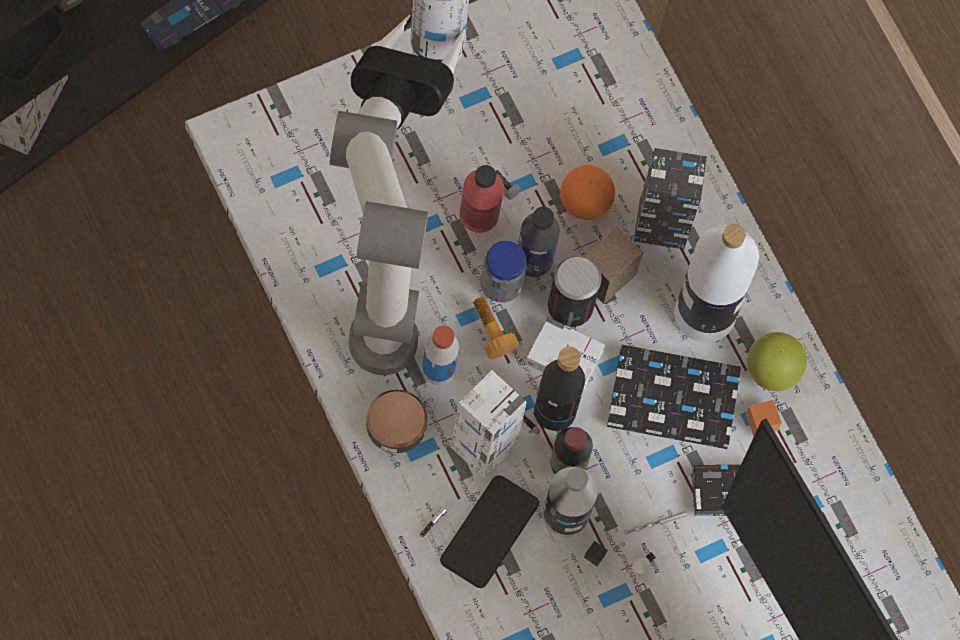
distance from camera to the point at (674, 410) in m? Number only. 4.49
Determine the distance from the cube at pixel (762, 413) to the point at (330, 47). Measure in m. Number only. 1.45
Taking depth into account, what's the distance between the bottle at pixel (481, 199) and the phone at pixel (489, 531) in m? Number only. 0.47
What depth does the camera see the cube at pixel (762, 413) at in m? Number only. 4.48
Compute the depth of the point at (476, 35) in camera coordinates. Measure in m. Number only. 4.69
Order the point at (717, 509) and the point at (330, 47) by distance to the camera: which is closest? point at (717, 509)
